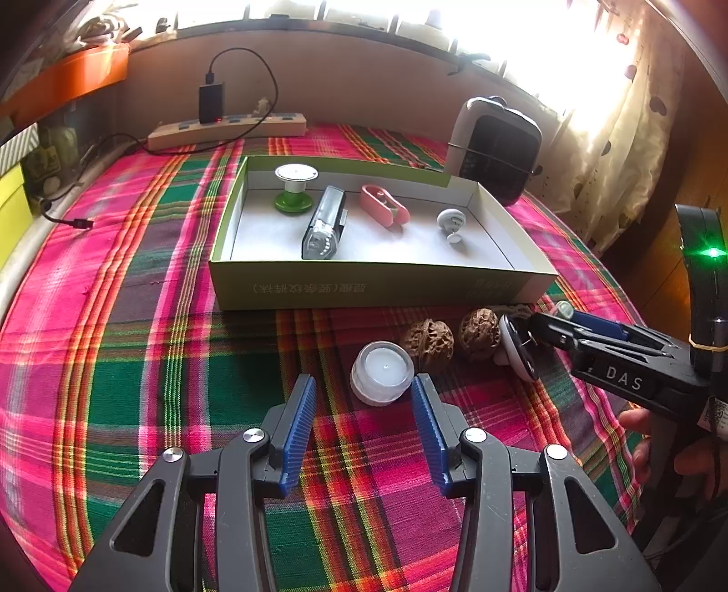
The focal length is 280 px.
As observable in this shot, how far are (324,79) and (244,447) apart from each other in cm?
56.6

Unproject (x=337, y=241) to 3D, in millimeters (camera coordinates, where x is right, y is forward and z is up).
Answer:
(-17, 180, 45)

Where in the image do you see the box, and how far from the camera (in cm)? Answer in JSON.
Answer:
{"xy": [382, 283], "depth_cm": 15.0}

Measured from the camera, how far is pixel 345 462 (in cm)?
10.8

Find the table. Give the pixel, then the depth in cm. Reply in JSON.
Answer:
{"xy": [137, 364], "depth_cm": 10.9}

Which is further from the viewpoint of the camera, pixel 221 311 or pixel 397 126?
pixel 397 126

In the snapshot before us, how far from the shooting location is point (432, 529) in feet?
0.303

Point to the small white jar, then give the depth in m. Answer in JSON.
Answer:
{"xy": [383, 372], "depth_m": 0.121}

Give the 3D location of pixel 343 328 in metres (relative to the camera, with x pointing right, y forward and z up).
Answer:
(-0.011, 0.153, -0.010)

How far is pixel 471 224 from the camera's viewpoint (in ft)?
0.877

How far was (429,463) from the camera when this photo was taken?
80 mm

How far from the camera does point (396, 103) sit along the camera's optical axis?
1.490ft

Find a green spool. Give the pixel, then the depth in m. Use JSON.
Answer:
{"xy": [295, 189], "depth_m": 0.200}

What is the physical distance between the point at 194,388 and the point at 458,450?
0.379ft

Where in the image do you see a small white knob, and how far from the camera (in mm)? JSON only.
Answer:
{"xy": [451, 223], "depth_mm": 228}

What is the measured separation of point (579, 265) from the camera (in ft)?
0.974

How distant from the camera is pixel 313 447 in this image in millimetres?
110

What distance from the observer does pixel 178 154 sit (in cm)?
27.7

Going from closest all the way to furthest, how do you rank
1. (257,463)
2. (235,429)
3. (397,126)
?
(257,463), (235,429), (397,126)

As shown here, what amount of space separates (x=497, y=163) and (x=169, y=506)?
388 millimetres

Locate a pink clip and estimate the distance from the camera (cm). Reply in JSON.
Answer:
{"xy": [383, 206], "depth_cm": 21.5}

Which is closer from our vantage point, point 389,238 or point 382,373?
point 382,373

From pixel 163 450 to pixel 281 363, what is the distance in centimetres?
7.4
